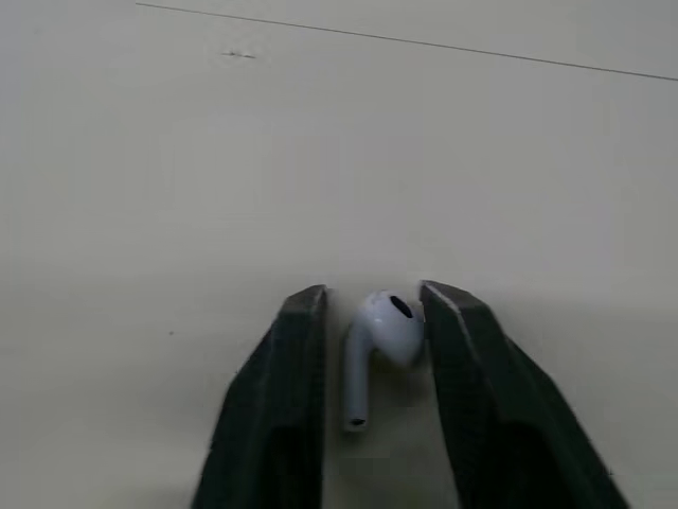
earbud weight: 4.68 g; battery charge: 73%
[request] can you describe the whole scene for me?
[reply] a white earbud with a short stem lies on a pale grey surface, between the two dark jaws of a gripper. the surface is mostly bare, with a thin dark line running across the top and a small scuff mark near it. the lighting is fairly dim.
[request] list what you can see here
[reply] a white earbud, two dark gripper jaws, a pale surface
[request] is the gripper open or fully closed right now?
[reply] open, with a gap between the jaws
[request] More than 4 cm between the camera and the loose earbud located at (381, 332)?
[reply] Yes
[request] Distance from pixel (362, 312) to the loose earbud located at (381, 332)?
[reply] About 0.6 cm
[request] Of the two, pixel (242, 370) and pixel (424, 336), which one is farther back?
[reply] Pixel (424, 336)
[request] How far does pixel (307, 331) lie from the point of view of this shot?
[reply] About 7.2 cm
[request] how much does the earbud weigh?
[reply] 4.68 g
